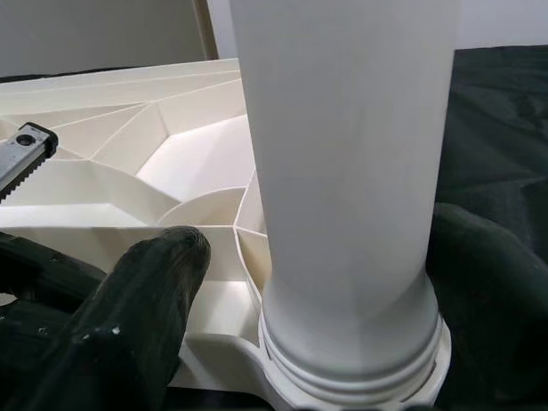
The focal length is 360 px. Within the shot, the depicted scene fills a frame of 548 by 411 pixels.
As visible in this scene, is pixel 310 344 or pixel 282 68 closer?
pixel 282 68

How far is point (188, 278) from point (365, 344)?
0.136ft

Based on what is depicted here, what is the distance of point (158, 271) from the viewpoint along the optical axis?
71mm

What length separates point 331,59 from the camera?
5.5cm

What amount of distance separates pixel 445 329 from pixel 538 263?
0.104 feet

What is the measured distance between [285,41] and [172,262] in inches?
1.92

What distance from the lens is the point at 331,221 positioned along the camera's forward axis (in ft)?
0.21

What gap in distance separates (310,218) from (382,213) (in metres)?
0.01

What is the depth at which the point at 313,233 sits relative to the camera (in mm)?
67

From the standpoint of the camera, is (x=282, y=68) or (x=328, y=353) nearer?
(x=282, y=68)

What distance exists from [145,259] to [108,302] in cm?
1.2

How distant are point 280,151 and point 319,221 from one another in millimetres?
15

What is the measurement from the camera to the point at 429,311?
3.26 inches

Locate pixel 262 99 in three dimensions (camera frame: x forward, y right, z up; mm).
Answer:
(63, -2, 19)

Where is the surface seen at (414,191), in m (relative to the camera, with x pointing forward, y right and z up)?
(0.065, 0.026, 0.003)

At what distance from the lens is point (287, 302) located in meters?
0.08

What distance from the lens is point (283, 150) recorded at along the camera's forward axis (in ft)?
0.21

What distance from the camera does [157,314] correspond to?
2.58 inches

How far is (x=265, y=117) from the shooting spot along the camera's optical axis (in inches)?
2.54

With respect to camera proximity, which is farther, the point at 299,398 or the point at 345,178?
the point at 299,398

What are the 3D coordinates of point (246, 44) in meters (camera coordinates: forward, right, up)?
(0.061, -0.005, 0.027)
